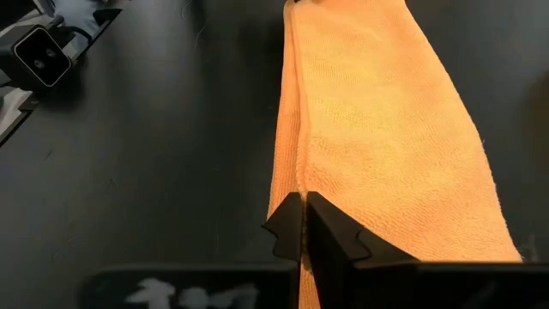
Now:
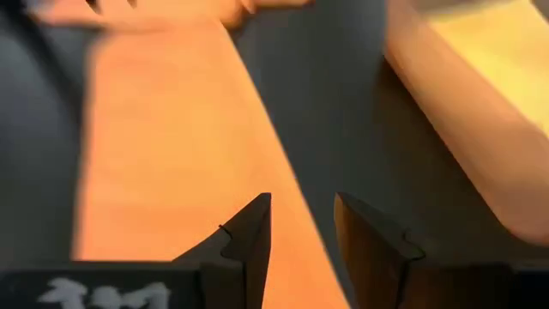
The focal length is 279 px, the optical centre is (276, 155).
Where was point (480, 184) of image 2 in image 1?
out of view
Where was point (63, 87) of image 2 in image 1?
[247, 31]
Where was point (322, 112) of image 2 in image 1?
[497, 101]
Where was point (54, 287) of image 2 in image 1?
on the gripper
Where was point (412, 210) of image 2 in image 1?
out of view
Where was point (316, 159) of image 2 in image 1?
[492, 143]
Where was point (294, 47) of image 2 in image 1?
[465, 34]
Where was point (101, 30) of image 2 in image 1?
out of view
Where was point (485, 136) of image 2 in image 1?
out of view
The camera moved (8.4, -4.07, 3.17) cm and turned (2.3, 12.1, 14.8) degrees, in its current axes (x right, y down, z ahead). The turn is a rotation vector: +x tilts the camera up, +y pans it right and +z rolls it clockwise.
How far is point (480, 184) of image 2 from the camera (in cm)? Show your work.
In image 1: out of view, so can't triangulate
Depth by eye: about 19.2 cm
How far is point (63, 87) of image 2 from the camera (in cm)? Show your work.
In image 1: (247, 31)
Lens distortion: small
With the camera's turn undone = (247, 31) rotated by (-2.3, -12.1, -14.8) degrees = (156, 57)
Disparity in x = 156 - 63 = 93 px
Pixels from centre = 156 - 276 = -120 px
Depth = (focal length * move right - pixels from centre * move ahead) / disparity = (279 * 8.4 - (-120) * 3.17) / 93 = (2343.6 - (-380.4)) / 93 = 2724 / 93 = 29.3 cm
